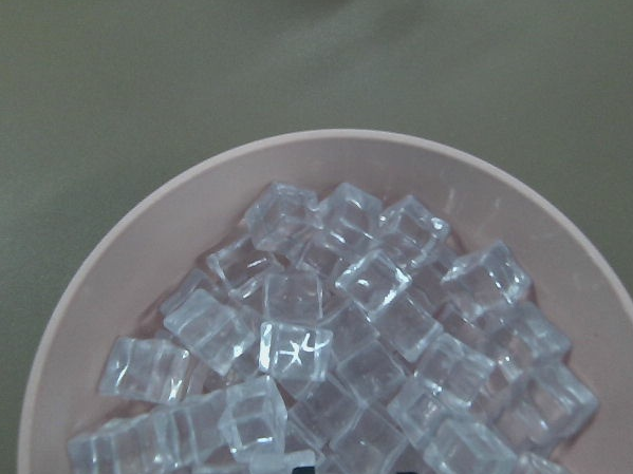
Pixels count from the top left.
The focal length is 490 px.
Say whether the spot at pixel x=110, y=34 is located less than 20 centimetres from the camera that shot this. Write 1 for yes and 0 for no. 0
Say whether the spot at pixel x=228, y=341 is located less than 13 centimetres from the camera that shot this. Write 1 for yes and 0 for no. 0
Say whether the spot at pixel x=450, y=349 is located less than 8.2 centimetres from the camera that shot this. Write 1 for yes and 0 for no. 0
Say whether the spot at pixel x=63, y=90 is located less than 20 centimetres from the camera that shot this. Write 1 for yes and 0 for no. 0
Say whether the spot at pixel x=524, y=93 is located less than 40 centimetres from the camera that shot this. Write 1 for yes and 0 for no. 1
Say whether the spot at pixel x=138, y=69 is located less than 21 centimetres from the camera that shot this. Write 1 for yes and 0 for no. 0
